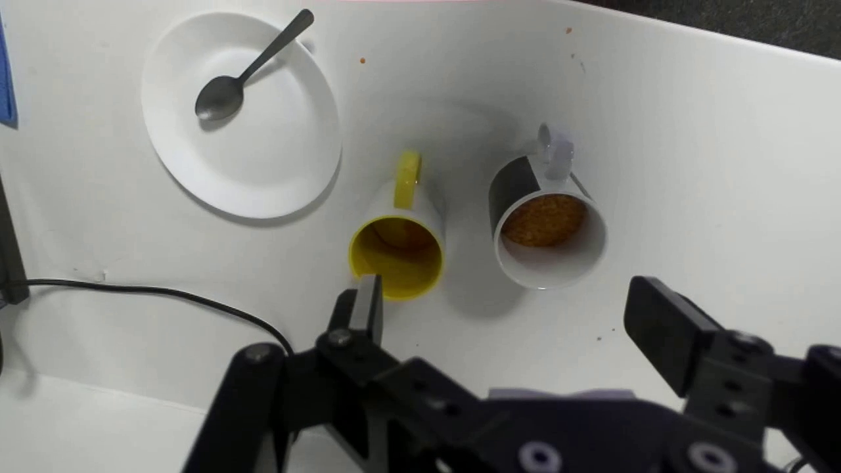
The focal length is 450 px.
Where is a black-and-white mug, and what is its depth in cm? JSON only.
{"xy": [544, 267], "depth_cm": 39.2}
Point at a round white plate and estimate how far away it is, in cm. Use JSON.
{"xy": [252, 161], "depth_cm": 44.2}
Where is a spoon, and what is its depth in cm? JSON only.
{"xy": [220, 96], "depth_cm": 40.2}
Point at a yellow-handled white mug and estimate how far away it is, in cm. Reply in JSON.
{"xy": [395, 250], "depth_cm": 45.5}
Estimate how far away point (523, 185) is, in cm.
35.8
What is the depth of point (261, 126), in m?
0.42
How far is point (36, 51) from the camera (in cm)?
41.9
